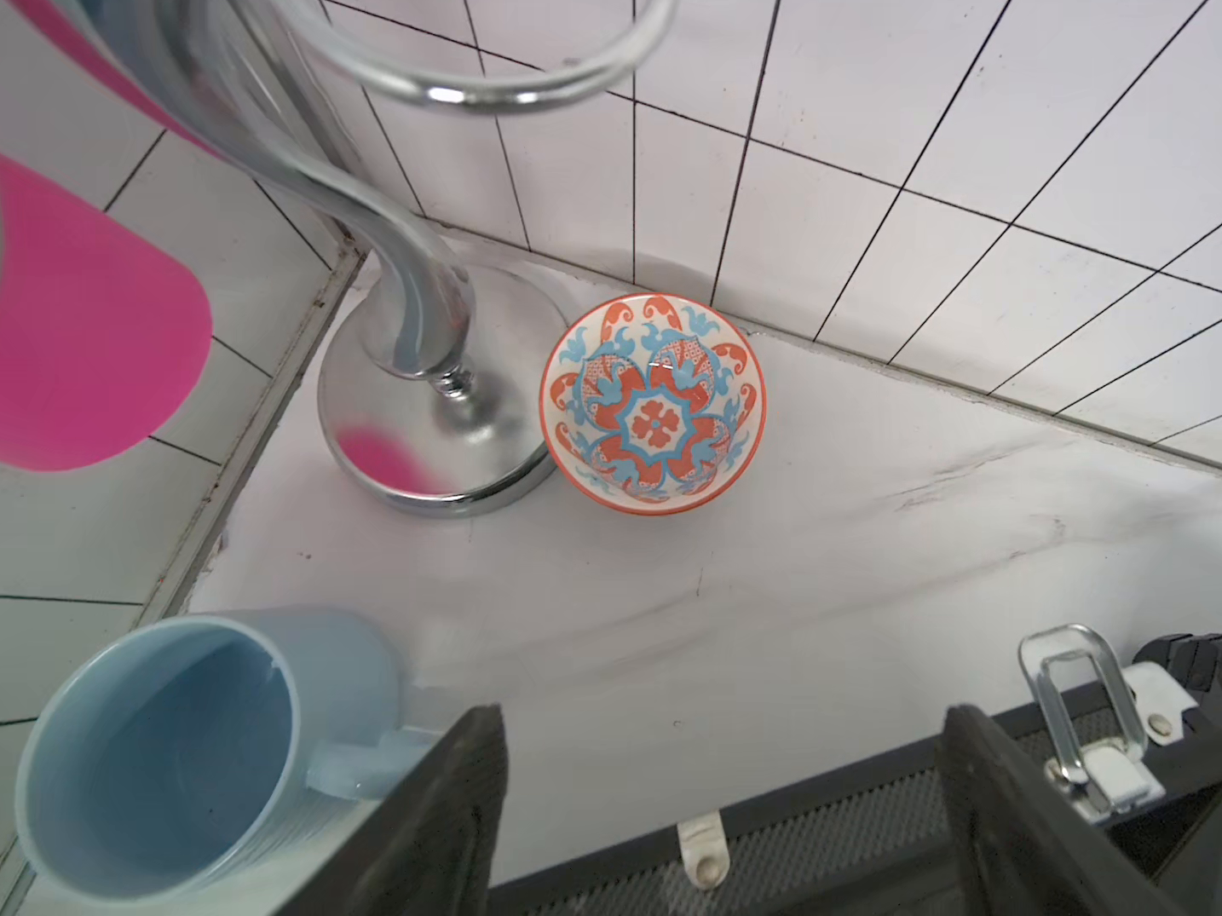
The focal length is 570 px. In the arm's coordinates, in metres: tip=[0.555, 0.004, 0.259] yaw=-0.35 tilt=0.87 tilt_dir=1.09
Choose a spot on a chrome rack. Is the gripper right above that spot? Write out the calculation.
Chrome rack: pixel (429, 354)
Where the gripper would land: (629, 675)
Gap right in the image ≈ -0.106 m
Gap up in the image ≈ 0.135 m
Image right, in the arm's axes = (cos(yaw), sin(yaw)) = (cos(-0.35), sin(-0.35)) = (0.939, -0.343)
Image up, in the arm's axes = (-sin(yaw), cos(yaw)) = (0.343, 0.939)
Move = gap right × image right + gap up × image up = -0.106 × (0.939, -0.343) + 0.135 × (0.343, 0.939) = (-0.053, 0.163) m
Goal = tip + move = (0.555, 0.004) + (-0.053, 0.163) = (0.502, 0.167) m
Length of the move = √((-0.053)² + 0.163²) = 0.171 m
Lined up (within 0.02 m)? 0.171 ≥ 0.02, so no
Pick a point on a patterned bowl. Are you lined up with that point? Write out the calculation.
Patterned bowl: pixel (651, 415)
Where the gripper would land: (629, 675)
Gap right in the image ≈ 0.007 m
Gap up in the image ≈ 0.136 m
Image right, in the arm's axes = (cos(yaw), sin(yaw)) = (cos(-0.35), sin(-0.35)) = (0.939, -0.343)
Image up, in the arm's axes = (-sin(yaw), cos(yaw)) = (0.343, 0.939)
Move = gap right × image right + gap up × image up = 0.007 × (0.939, -0.343) + 0.136 × (0.343, 0.939) = (0.053, 0.125) m
Goal = tip + move = (0.555, 0.004) + (0.053, 0.125) = (0.608, 0.129) m
Length of the move = √(0.053² + 0.125²) = 0.136 m
Lined up (within 0.02 m)? 0.136 ≥ 0.02, so no
